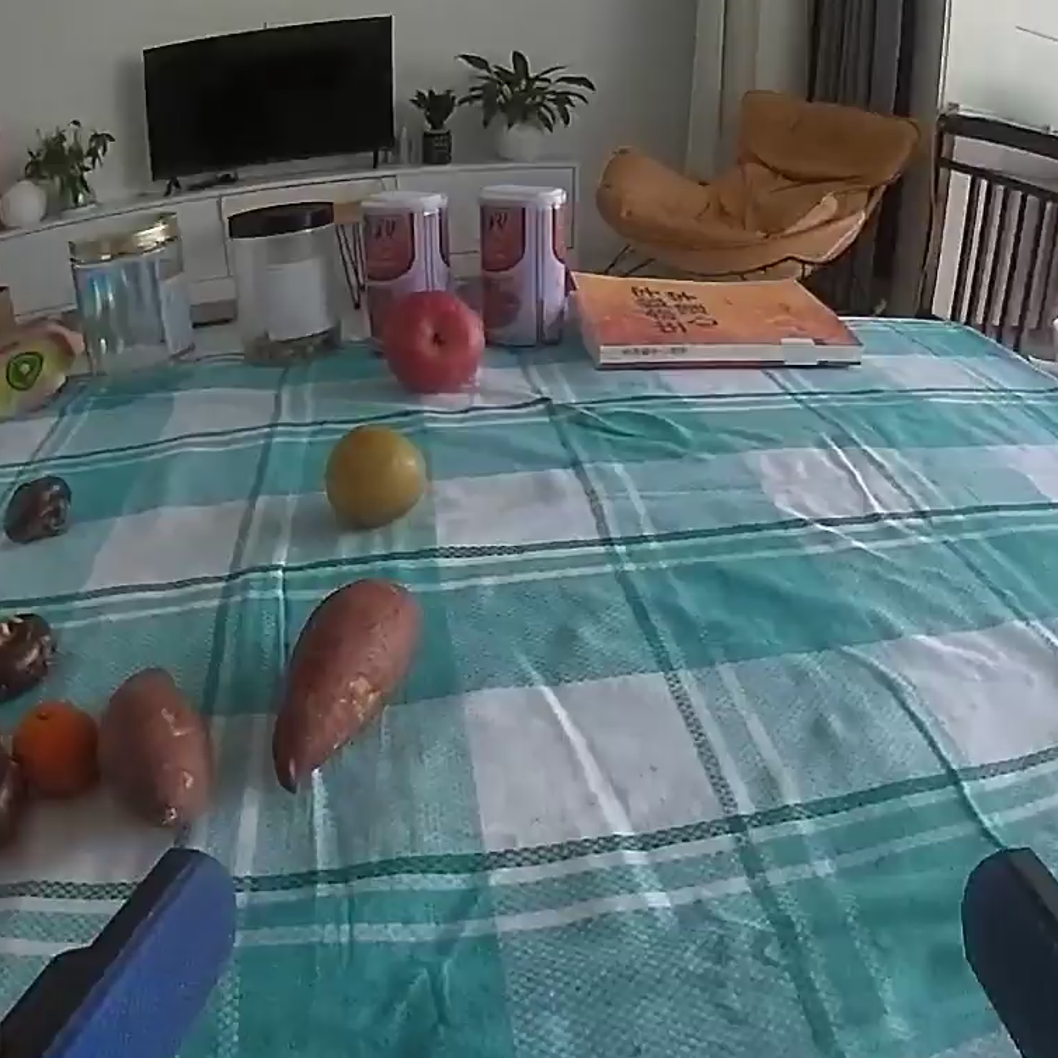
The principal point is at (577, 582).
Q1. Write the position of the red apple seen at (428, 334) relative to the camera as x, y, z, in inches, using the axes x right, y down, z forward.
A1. (-4.3, -7.0, 21.2)

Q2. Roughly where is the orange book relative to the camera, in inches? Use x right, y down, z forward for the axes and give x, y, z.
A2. (1.1, -8.4, 24.7)

